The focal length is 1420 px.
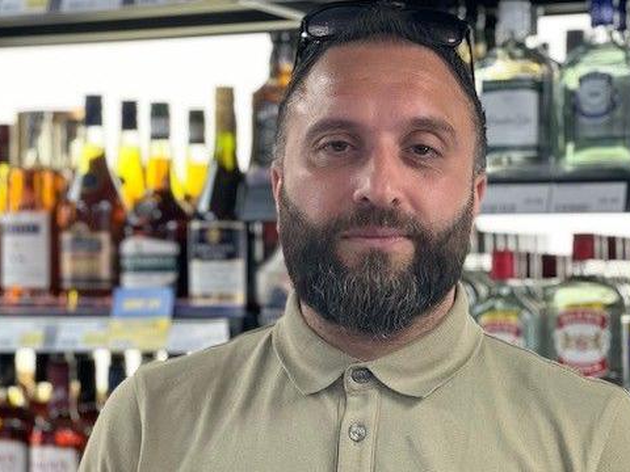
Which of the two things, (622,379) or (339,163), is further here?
(622,379)

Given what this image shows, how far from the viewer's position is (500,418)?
1.34m

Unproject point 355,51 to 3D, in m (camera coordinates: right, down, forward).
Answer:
(0.04, -0.18, 1.38)

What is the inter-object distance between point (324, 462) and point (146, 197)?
67.0 inches

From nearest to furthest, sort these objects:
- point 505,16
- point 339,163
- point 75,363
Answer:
point 339,163, point 505,16, point 75,363

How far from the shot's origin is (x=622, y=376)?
95.9 inches

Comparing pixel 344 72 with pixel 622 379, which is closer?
pixel 344 72

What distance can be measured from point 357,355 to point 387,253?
0.12 meters

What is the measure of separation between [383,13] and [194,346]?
1.23 meters

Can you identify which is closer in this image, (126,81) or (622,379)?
(622,379)

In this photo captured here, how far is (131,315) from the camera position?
2.61 metres

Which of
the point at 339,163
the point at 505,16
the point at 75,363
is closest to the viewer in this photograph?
the point at 339,163

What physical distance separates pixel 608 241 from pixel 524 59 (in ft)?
1.25

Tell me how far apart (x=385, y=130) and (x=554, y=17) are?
1667 mm

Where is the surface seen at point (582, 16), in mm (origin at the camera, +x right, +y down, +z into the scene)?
(540, -445, 2879)

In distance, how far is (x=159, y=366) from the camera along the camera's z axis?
1459mm

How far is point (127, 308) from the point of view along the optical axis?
103 inches

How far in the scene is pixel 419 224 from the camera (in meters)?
1.32

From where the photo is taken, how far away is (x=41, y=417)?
113 inches

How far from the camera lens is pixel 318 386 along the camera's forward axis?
52.9 inches

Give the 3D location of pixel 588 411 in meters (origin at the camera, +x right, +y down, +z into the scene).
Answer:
(0.26, 0.16, 1.34)

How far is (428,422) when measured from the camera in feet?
4.35

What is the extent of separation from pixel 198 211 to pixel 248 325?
391mm
